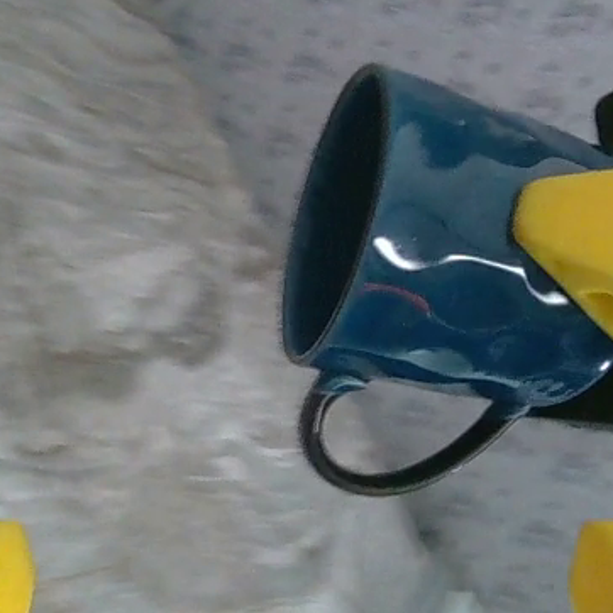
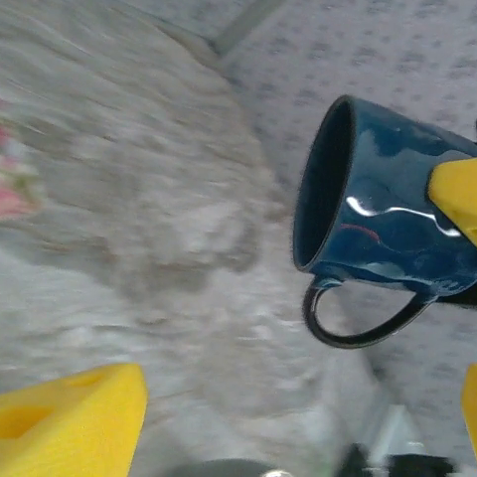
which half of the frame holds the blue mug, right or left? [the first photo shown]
right
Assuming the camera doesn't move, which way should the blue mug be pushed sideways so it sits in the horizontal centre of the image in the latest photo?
left
